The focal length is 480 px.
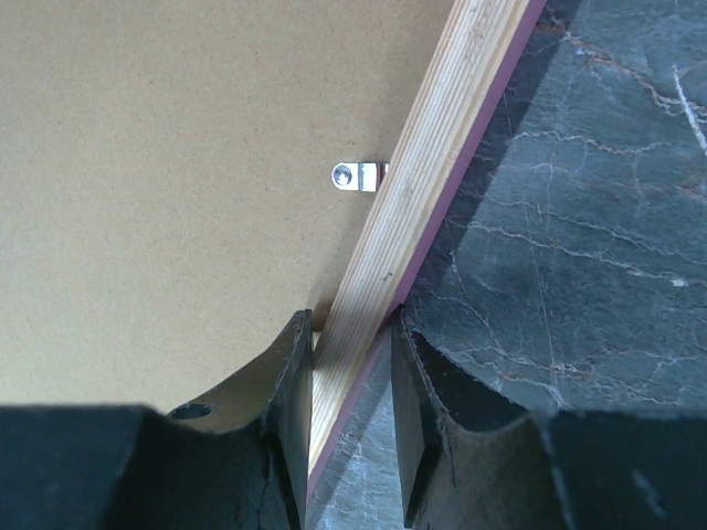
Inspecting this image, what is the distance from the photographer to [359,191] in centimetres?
14.1

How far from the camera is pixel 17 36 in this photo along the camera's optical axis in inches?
7.33

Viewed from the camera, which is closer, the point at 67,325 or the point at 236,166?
the point at 236,166

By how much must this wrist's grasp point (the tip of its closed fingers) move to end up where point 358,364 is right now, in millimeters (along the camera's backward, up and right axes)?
(1, -14, 1)

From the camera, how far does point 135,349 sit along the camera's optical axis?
0.20 m

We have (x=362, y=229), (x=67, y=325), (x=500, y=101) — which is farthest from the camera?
(x=67, y=325)

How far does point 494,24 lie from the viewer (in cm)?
10.6

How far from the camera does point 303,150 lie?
5.61 inches

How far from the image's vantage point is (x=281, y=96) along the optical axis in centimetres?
14.1

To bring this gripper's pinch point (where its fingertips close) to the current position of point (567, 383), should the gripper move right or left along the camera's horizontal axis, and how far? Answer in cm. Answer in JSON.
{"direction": "right", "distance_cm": 6.0}

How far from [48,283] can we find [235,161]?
121 mm

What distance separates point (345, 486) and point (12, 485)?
16.6 cm

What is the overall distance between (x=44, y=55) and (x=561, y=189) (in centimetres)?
19.1

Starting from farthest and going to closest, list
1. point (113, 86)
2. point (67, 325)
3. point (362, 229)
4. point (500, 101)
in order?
point (67, 325)
point (113, 86)
point (362, 229)
point (500, 101)

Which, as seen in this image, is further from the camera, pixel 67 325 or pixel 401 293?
pixel 67 325

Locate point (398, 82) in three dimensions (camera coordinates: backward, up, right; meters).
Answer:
(-0.128, 0.049, 0.012)

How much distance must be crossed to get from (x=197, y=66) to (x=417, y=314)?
0.10 metres

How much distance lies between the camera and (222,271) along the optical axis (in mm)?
166

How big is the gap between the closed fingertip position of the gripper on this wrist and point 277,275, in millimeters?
29

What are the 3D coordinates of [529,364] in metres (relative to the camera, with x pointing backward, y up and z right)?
(-0.138, -0.029, 0.052)

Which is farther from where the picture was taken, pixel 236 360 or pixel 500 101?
pixel 236 360

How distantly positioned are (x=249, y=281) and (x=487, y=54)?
10.0cm

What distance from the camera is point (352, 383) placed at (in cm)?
15.2

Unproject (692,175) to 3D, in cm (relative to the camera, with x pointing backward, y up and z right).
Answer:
(-11.0, 2.1, 8.0)

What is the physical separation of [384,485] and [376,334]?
0.07 metres

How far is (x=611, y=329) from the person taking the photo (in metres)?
0.13

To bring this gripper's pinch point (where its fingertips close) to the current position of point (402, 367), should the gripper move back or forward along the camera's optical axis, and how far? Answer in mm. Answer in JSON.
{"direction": "back", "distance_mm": 43}
